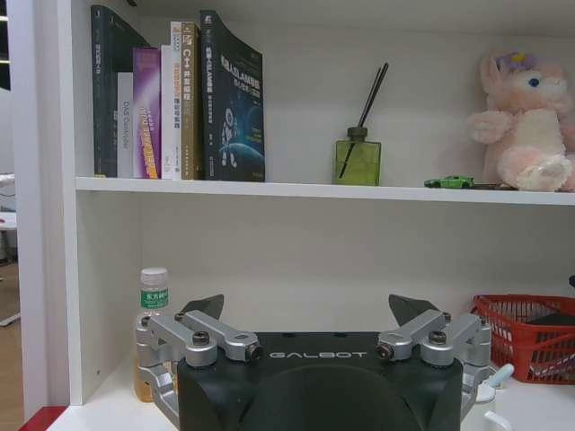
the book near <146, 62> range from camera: 21 in
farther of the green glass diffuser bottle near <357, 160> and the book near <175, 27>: the green glass diffuser bottle
